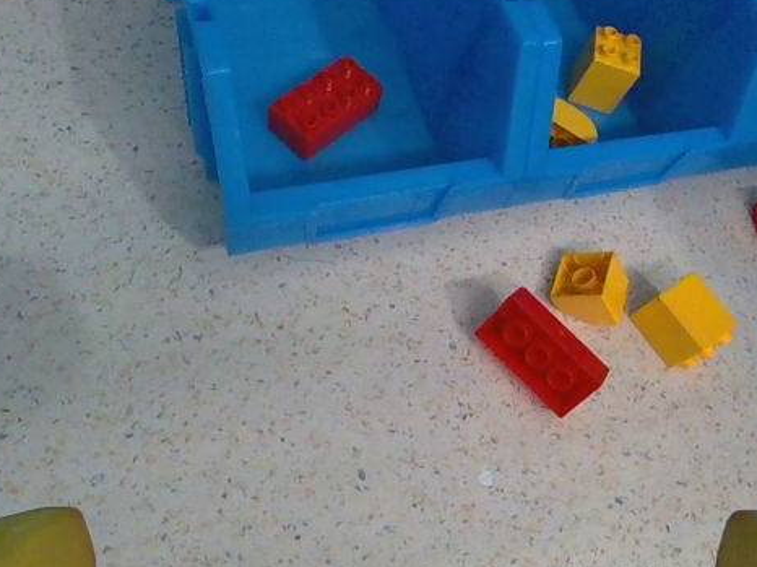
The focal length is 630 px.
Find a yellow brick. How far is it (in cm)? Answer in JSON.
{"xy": [608, 69], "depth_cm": 39.7}
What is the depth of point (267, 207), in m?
0.289
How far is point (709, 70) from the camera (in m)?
0.371
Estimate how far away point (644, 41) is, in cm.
41.5
